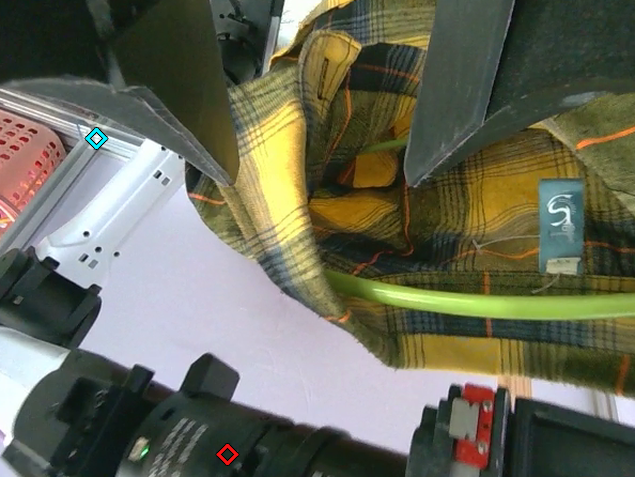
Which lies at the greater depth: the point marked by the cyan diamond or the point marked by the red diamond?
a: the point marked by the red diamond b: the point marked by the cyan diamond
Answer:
b: the point marked by the cyan diamond
